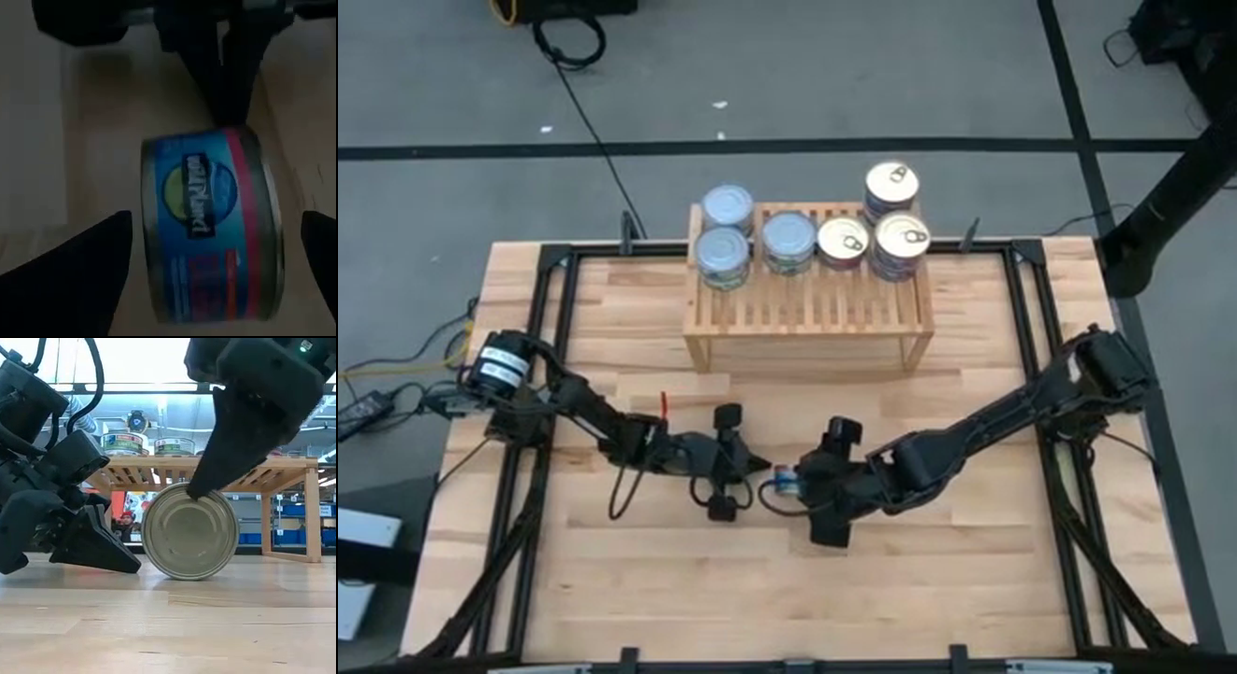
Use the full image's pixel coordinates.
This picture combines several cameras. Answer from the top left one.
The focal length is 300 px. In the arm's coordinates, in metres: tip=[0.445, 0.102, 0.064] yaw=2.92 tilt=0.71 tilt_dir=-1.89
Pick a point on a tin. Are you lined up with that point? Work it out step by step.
Tin: pixel (207, 220)
Going straight down, the gripper lands at: (219, 221)
Gap right in the picture: about -0.006 m
Gap up in the picture: about -0.001 m
Picture right, in the arm's axes = (cos(yaw), sin(yaw)) = (cos(2.92), sin(2.92)) = (-0.976, 0.220)
Picture up, in the arm's axes = (-sin(yaw), cos(yaw)) = (-0.220, -0.976)
Move = gap right * picture right + gap up * picture up = -0.006 * (-0.976, 0.220) + (-0.001) * (-0.220, -0.976) = (0.006, 0.000) m
Target = tip + move = (0.445, 0.102) + (0.006, 0.000) = (0.451, 0.102) m
Length of the move = sqrt(0.006^2 + 0.000^2) = 0.006 m
Lined up (within 0.02 m)? 0.006 < 0.02, so yes
